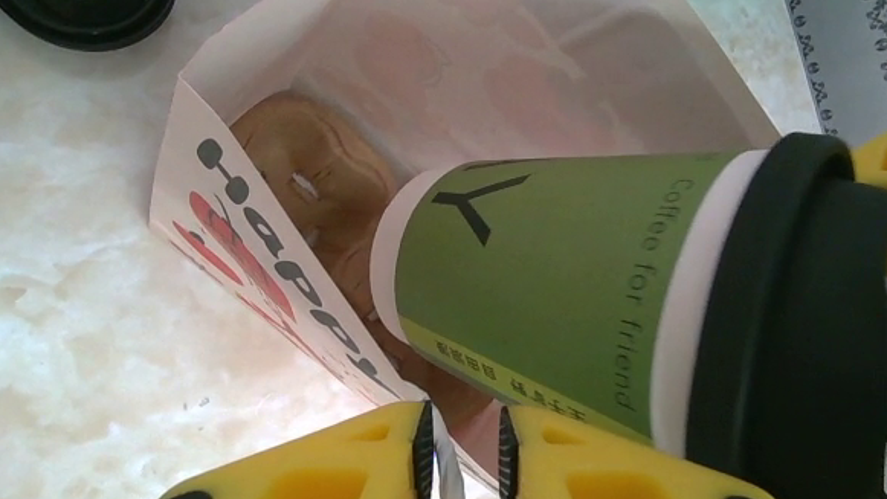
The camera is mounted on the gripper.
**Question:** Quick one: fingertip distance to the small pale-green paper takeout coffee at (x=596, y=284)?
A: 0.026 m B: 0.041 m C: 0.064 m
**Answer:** B: 0.041 m

